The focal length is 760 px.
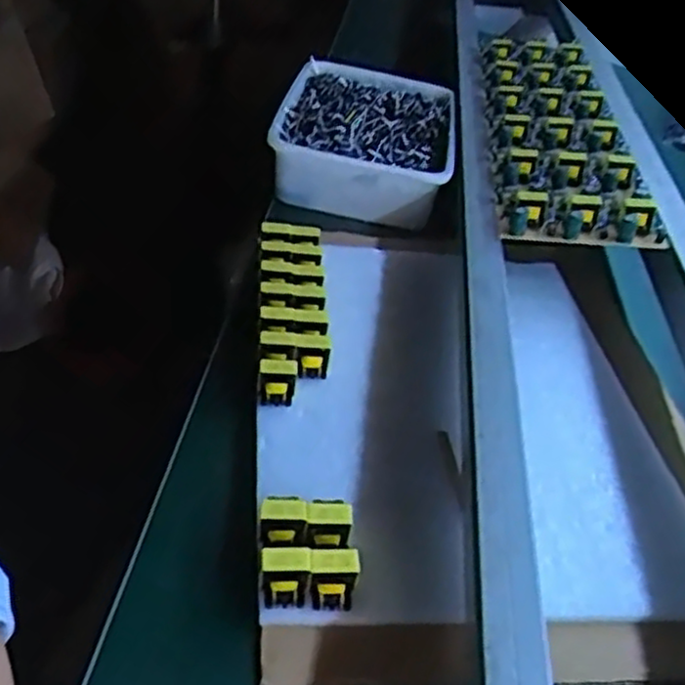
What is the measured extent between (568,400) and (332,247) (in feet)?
0.679

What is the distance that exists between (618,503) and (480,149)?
385 millimetres

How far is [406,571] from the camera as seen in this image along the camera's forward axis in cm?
33.7

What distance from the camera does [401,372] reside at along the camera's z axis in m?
0.449

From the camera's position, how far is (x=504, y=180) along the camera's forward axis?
582 millimetres

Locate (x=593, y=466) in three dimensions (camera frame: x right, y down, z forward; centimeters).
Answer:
(13.5, 6.6, 40.4)

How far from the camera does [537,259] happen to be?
594 millimetres

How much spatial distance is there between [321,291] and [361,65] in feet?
1.331

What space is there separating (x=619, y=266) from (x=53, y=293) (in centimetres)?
136.4

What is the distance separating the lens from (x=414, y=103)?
2.403 ft

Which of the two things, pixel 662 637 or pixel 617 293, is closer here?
pixel 662 637

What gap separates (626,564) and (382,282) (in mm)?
257

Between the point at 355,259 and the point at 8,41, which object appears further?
the point at 8,41

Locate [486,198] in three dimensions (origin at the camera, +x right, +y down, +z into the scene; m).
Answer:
(0.106, -0.106, 0.563)

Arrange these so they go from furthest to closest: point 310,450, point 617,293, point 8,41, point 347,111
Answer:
point 8,41 → point 347,111 → point 617,293 → point 310,450

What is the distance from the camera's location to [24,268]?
1549mm

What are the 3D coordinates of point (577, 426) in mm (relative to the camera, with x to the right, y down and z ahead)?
(134, 48, 429)

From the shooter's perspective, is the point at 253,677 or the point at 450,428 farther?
the point at 450,428

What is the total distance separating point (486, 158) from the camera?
0.648 metres

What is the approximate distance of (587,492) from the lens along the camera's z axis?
1.266 ft

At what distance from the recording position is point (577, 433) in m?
0.424

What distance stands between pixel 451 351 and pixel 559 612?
0.553ft

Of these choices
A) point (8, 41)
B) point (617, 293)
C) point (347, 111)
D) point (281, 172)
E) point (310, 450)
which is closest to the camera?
point (310, 450)
